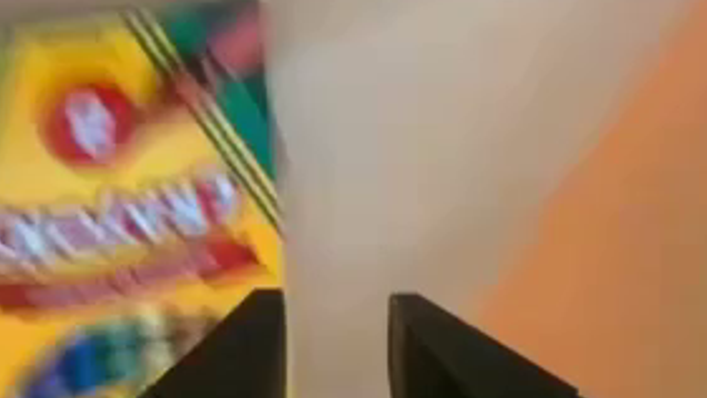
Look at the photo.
<question>Please verify whether the lens is less than 0.1 meters from the surface at (x=577, y=245). (Y/N)</question>
<answer>N</answer>
<question>What is the true 3D distance from the surface at (x=230, y=253) to the surface at (x=527, y=54) in m? Just the number.</question>
<answer>0.080</answer>
<question>The surface at (x=484, y=66) from the surface at (x=144, y=149), distance in m? Just the number.</question>
<answer>0.079</answer>
